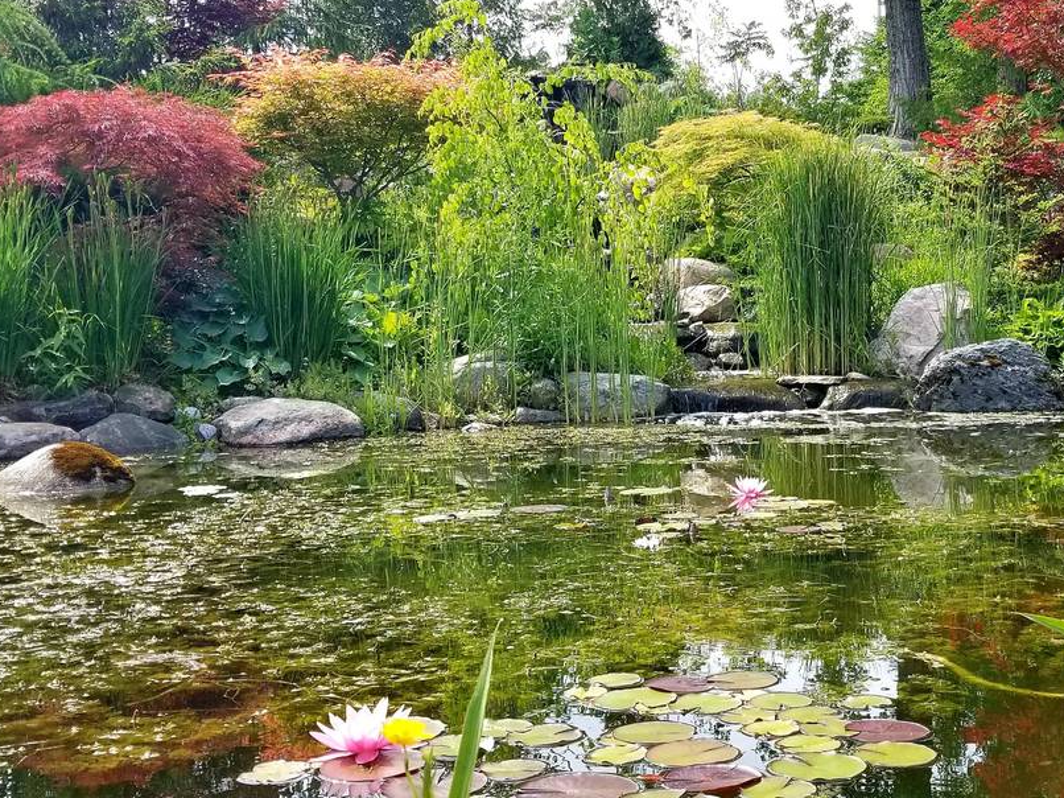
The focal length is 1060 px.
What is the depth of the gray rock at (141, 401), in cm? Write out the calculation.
Endpoints: (114, 394), (176, 409)
Actual size ≈ 37.1 cm
Apparent size = √((176 - 114)² + (409 - 394)²) = 64 px
Distance from the camera = focal length · actual size / apparent size = 1060 · 37.1 / 64 = 614.5 cm
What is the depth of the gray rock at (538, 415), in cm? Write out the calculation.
Endpoints: (513, 415), (564, 418)
Actual size ≈ 30.3 cm
Apparent size = √((564 - 513)² + (418 - 415)²) = 51 px
Distance from the camera = focal length · actual size / apparent size = 1060 · 30.3 / 51 = 629.8 cm
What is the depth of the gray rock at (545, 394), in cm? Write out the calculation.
Endpoints: (544, 377), (544, 410)
Actual size ≈ 19.5 cm
Apparent size = 410 - 377 = 33 px
Distance from the camera = focal length · actual size / apparent size = 1060 · 19.5 / 33 = 626.4 cm
